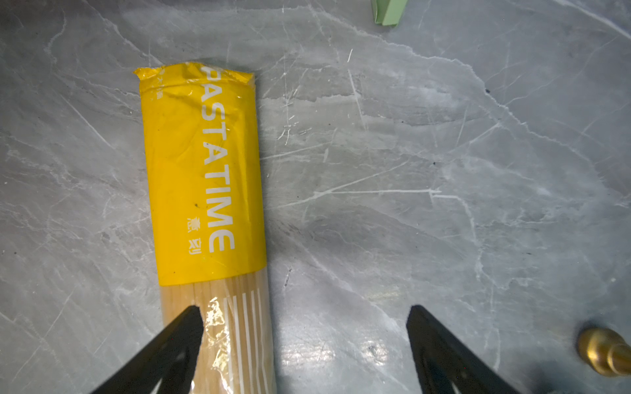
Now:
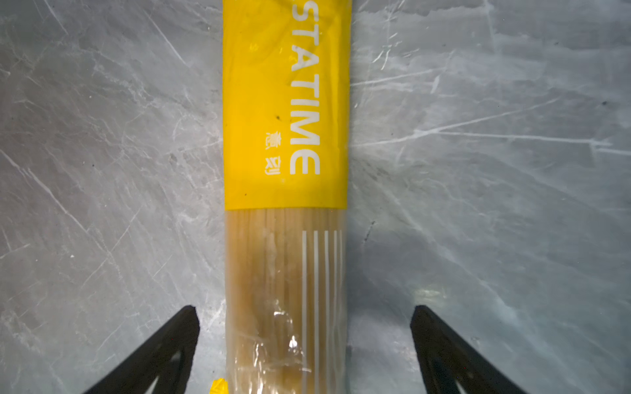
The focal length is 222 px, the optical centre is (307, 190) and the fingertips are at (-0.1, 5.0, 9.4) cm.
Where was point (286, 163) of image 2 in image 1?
[205, 243]
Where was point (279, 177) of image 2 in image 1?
[201, 256]
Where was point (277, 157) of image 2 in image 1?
[198, 239]
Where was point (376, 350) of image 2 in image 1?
[302, 373]
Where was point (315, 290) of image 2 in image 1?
[237, 343]
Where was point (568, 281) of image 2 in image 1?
[425, 292]
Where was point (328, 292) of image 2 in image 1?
[250, 342]
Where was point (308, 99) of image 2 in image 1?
[220, 187]
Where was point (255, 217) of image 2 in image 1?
[185, 290]
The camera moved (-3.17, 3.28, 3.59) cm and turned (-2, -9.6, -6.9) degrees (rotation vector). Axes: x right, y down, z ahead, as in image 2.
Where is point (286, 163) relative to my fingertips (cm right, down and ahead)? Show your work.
In image 1: (205, 243)
Lens distortion: small
With the camera's turn undone = (205, 243) rotated by (2, 9.6, 6.9) degrees = (243, 222)
Shift in y = 222 - 163 = 59 px
Pixels from centre = 222 - 190 = 32 px
Depth = (focal length · move down - pixels from centre · move ahead) / shift = (222 · 3.28 - 32 · 3.59) / 59 = (728.16 - 114.88) / 59 = 613.28 / 59 = 10.4 cm
Right of the camera = (x - centre x) · depth / focal length = (286 - 307) · 10.4 / 222 = -1.0 cm
Down from the camera = (y - centre y) · depth / focal length = (163 - 190) · 10.4 / 222 = -1.3 cm
Offset = (right, down, depth) - fingertips = (-1.0, -1.3, 10.4) - (-0.1, 5.0, 9.4) = (-0.9, -6.3, 1.0) cm
Between the fingers? no
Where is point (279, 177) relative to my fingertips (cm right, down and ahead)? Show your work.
In image 1: (201, 256)
Lens distortion: small, but non-square pixels can throw off triangulation
Depth ≈ 11.2 cm
Right of the camera = (x - centre x) · depth / focal length = (279 - 307) · 11.2 / 222 = -1.4 cm
Down from the camera = (y - centre y) · depth / focal length = (177 - 190) · 11.2 / 222 = -0.7 cm
Offset = (right, down, depth) - fingertips = (-1.4, -0.7, 11.2) - (-0.1, 5.0, 9.4) = (-1.3, -5.7, 1.8) cm
Between the fingers? no
